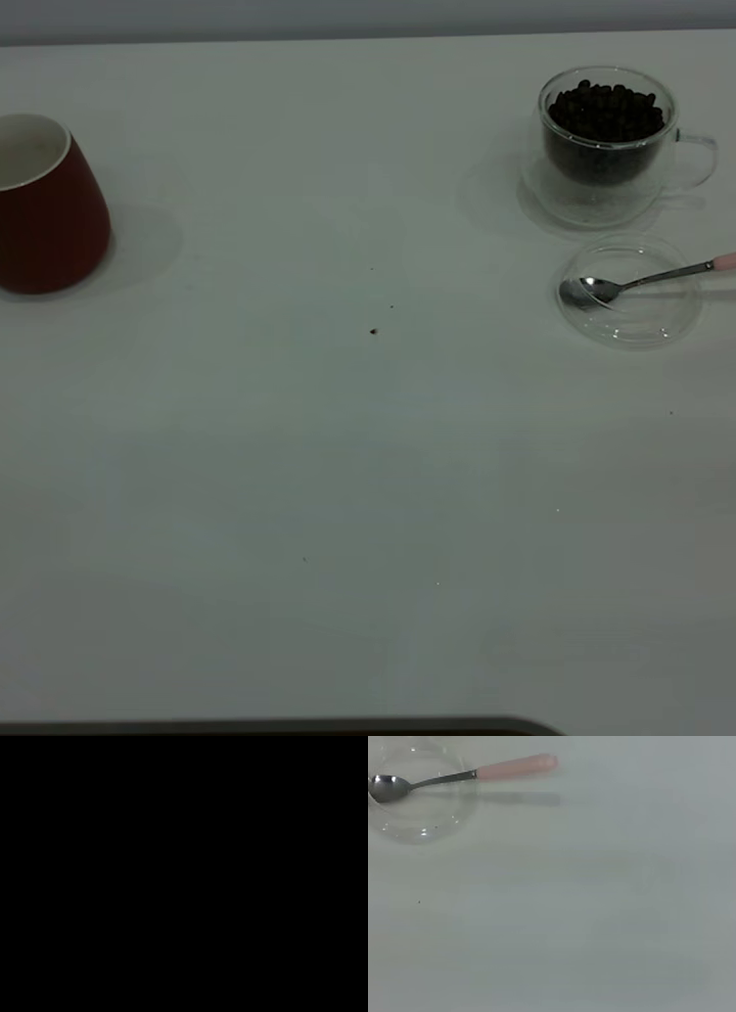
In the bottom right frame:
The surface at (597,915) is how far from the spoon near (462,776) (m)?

0.155m

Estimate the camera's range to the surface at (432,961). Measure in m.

0.502m

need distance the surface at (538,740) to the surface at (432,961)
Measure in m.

0.204m

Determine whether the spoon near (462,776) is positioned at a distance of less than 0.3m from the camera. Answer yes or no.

no

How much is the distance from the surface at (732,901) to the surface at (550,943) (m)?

0.132m

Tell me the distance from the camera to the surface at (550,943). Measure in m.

0.511m

